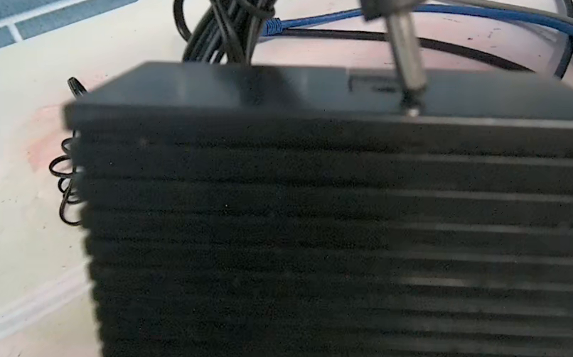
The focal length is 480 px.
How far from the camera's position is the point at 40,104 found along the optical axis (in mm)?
386

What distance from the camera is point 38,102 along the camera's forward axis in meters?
0.388

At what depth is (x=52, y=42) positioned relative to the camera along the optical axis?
451 mm

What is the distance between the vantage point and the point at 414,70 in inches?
2.26

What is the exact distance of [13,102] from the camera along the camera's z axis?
0.393 meters

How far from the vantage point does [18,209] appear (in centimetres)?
31.0
